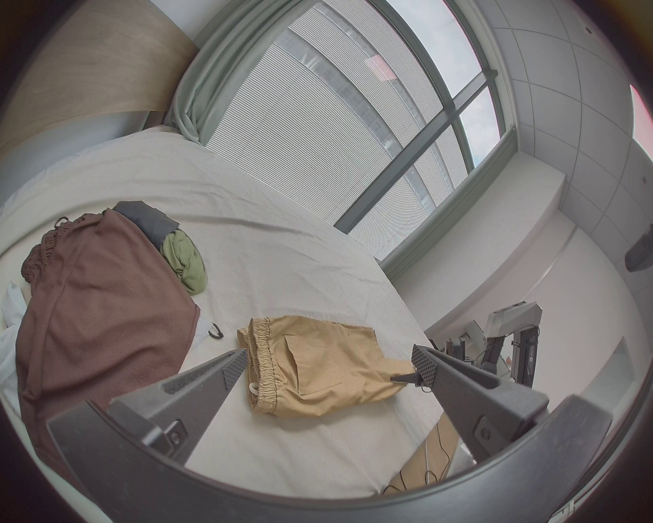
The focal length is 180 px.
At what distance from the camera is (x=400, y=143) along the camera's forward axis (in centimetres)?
133.2

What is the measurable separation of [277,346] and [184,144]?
3.400ft

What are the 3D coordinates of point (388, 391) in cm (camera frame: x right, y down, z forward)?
(15.5, 32.1, 36.4)

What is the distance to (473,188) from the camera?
1.609 metres

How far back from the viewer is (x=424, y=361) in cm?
8.1

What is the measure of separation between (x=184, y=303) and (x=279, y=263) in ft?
1.086

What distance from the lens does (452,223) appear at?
6.259 feet

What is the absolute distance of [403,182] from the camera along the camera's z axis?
4.961 ft

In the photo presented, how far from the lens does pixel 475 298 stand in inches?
70.64

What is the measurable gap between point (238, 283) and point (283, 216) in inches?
22.69

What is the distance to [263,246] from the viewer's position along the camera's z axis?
559mm

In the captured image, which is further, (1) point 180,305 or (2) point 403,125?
(2) point 403,125

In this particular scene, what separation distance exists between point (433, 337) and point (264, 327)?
271.1 centimetres

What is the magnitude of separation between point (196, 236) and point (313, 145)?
1.122 metres

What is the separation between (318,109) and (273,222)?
0.922 metres

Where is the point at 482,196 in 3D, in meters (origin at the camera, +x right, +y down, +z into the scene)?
(2.042, -0.860, 1.740)

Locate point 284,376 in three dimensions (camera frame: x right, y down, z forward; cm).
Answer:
(-7.0, 19.3, 26.2)

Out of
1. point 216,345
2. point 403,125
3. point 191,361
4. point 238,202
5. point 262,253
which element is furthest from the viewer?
point 403,125

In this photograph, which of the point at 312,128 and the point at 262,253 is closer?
the point at 262,253

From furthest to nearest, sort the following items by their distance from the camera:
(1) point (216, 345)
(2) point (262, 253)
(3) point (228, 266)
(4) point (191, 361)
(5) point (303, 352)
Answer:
(2) point (262, 253), (3) point (228, 266), (5) point (303, 352), (1) point (216, 345), (4) point (191, 361)

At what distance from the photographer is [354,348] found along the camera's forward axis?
468 mm

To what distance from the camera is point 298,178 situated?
1.281m

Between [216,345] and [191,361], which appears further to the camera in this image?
[216,345]
